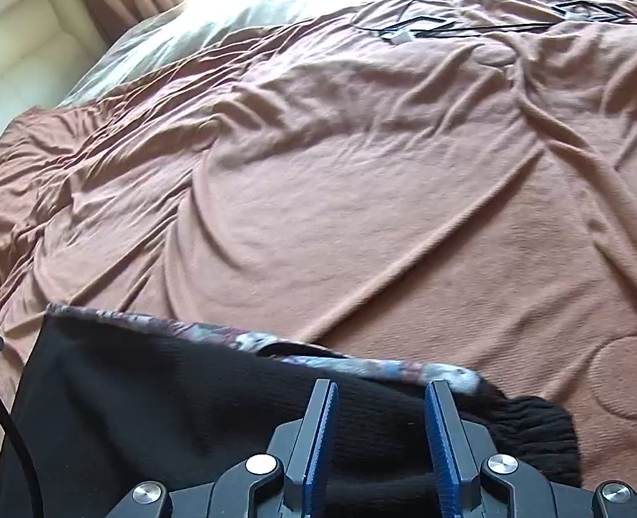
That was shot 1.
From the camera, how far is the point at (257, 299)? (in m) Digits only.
0.273
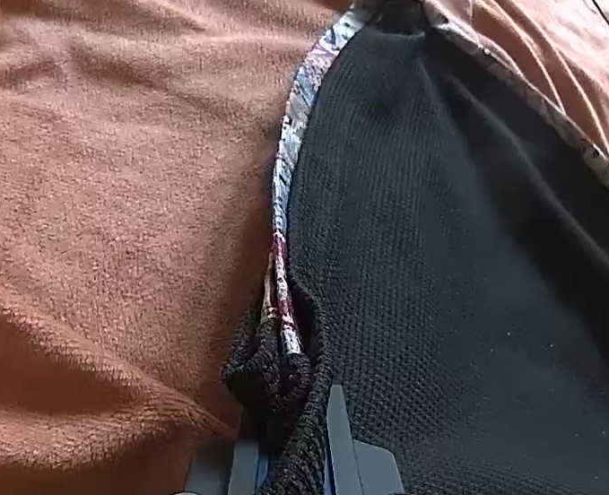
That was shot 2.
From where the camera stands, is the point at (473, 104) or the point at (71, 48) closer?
point at (71, 48)
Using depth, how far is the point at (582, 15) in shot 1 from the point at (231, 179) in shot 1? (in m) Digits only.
0.468
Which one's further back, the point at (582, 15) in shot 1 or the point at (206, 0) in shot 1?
point at (206, 0) in shot 1
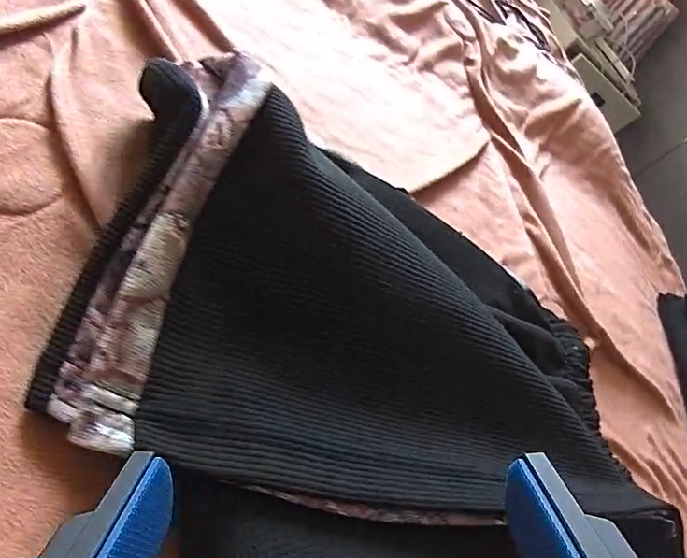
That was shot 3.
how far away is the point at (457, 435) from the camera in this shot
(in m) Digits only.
0.231
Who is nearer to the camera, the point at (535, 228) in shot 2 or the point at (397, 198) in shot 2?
point at (397, 198) in shot 2
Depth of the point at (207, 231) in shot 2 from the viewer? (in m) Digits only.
0.205
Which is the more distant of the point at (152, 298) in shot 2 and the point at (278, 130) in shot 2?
point at (278, 130) in shot 2
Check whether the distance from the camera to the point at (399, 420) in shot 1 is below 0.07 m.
No
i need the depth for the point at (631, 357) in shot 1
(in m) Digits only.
0.146
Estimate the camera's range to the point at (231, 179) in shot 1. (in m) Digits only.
0.384
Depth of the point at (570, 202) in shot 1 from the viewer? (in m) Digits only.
0.216
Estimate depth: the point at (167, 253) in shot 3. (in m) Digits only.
0.185
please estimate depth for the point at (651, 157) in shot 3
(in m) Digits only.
1.605
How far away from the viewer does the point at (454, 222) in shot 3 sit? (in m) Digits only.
0.406
